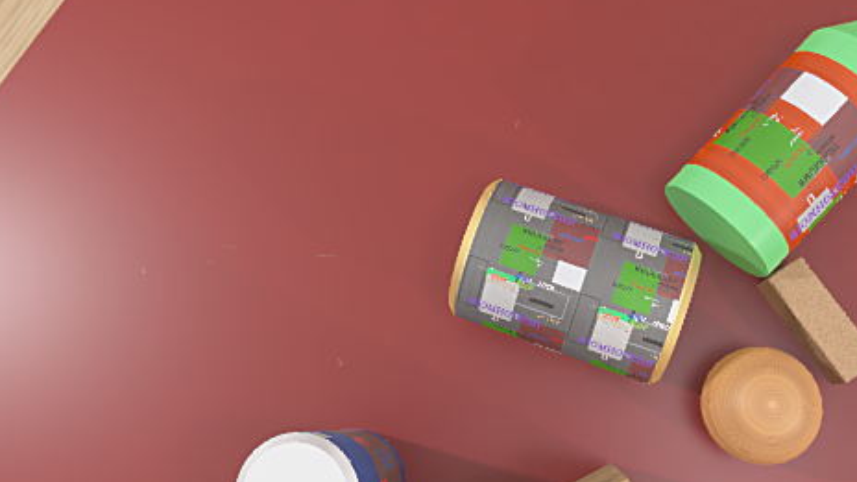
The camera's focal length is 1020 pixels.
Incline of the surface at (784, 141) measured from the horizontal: 9 degrees
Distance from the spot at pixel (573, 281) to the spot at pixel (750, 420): 104 millimetres
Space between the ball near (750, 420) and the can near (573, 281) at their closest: 22 millimetres
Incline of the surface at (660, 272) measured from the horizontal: 20 degrees
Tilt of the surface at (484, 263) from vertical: 73 degrees
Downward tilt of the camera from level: 78 degrees
